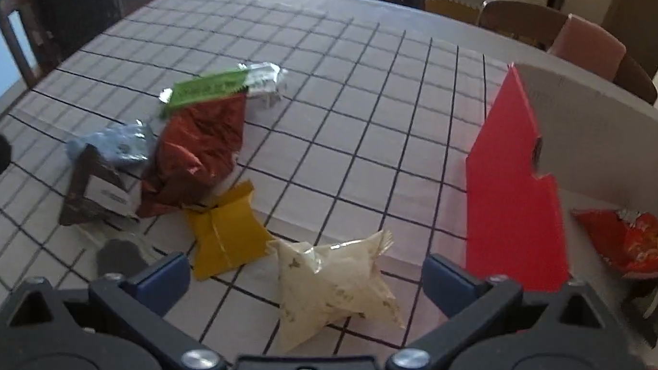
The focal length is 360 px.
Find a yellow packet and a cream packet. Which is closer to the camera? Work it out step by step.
Yellow packet: pixel (226, 232), depth ≈ 22.5 cm
Cream packet: pixel (330, 285), depth ≈ 18.1 cm
Compare the depths: 18.1 < 22.5
Closer: cream packet
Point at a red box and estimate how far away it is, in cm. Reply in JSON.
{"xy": [513, 201], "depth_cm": 18.4}
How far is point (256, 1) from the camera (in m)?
0.509
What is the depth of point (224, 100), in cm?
24.5
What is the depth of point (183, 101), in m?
0.305
